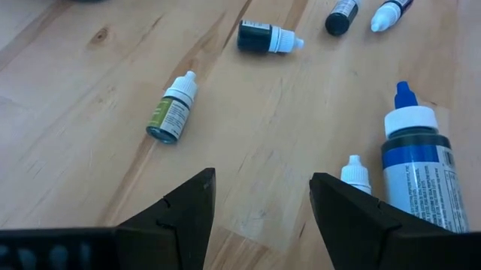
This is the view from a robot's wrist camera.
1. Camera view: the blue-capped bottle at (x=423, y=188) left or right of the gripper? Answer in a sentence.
To center on the blue-capped bottle at (x=423, y=188), the arm must translate right.
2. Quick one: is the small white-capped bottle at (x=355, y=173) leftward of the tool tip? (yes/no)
no
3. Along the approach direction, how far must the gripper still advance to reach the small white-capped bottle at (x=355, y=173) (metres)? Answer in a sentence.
The forward offset of the small white-capped bottle at (x=355, y=173) from the gripper's fingertips along the gripper's axis is 0.026 m.
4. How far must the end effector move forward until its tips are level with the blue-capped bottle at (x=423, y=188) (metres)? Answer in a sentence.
Along where the gripper points, the separation between its tips and the blue-capped bottle at (x=423, y=188) is 0.010 m.
